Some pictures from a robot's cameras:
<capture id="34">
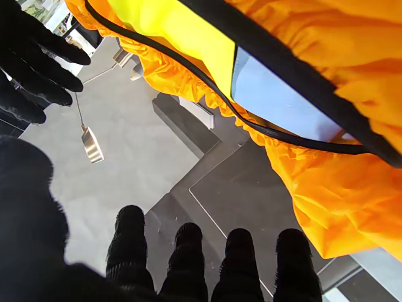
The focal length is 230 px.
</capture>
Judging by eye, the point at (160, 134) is 78 cm from the camera.
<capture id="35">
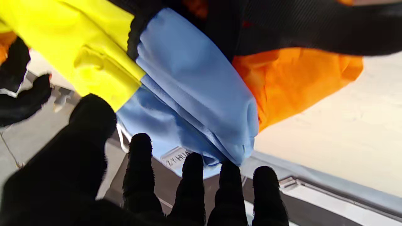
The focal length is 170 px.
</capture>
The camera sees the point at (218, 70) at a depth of 12 cm.
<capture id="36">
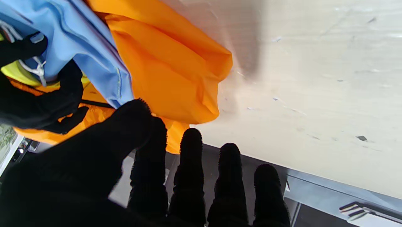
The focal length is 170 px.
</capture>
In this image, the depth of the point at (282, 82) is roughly 17 cm.
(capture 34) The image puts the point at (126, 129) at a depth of 84 cm.
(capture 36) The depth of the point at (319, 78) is 15 cm.
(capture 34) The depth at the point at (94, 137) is 88 cm.
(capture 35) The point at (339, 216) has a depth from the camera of 39 cm.
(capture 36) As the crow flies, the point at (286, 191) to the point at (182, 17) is 49 cm.
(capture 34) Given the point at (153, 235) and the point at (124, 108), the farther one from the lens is the point at (124, 108).
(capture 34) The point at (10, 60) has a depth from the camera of 25 cm.
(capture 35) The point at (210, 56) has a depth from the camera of 12 cm.
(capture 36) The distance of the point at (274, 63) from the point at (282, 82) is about 3 cm.
